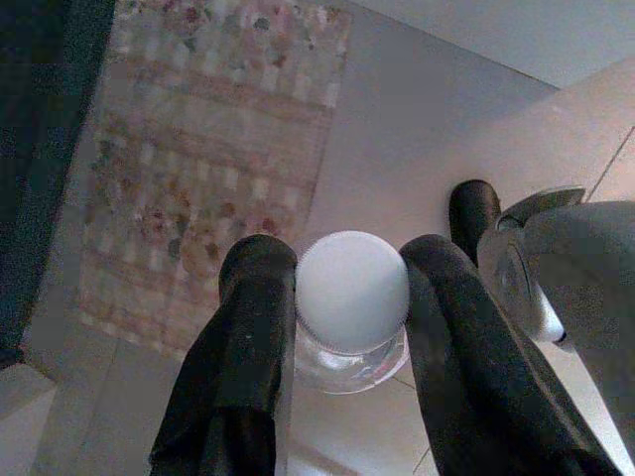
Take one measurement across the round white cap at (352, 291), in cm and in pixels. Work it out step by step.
Physical span ≈ 2.7 cm
Edges: (352, 231), (352, 353)
Apparent span = 353 - 231 = 122 px
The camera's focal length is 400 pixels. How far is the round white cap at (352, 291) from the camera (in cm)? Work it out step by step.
Distance from the camera = focal length * physical span / apparent span = 400 * 2.7 / 122 = 8.9 cm
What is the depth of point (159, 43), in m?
0.656
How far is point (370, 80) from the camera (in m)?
0.604
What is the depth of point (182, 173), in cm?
68.8
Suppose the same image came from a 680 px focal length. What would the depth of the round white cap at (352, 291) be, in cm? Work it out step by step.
Distance from the camera = focal length * physical span / apparent span = 680 * 2.7 / 122 = 15.0 cm
